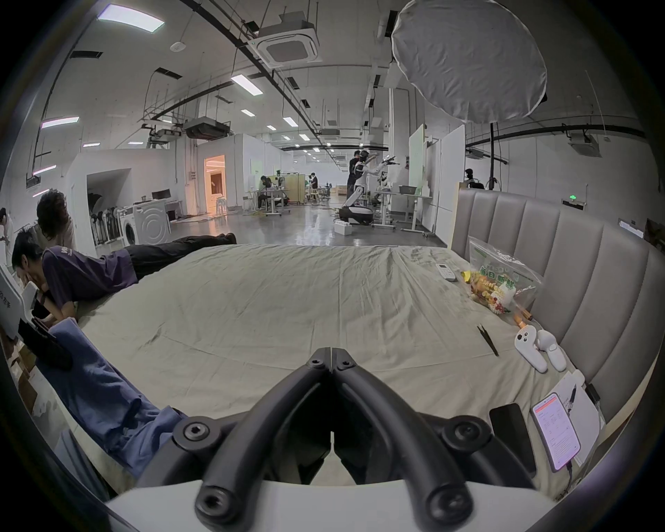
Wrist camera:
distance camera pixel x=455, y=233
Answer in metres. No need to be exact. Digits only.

0.92

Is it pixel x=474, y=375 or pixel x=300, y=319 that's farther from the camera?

pixel x=300, y=319

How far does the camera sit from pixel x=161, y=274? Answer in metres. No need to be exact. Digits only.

0.67

